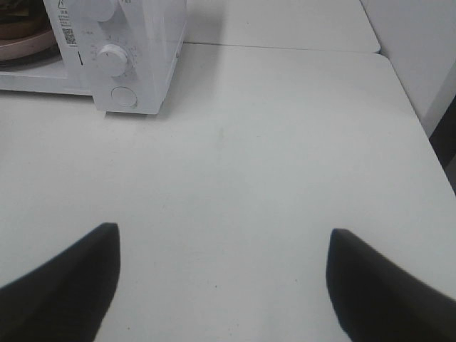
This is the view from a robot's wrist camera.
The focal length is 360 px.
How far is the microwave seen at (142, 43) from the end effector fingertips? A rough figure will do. 38cm, roughly.
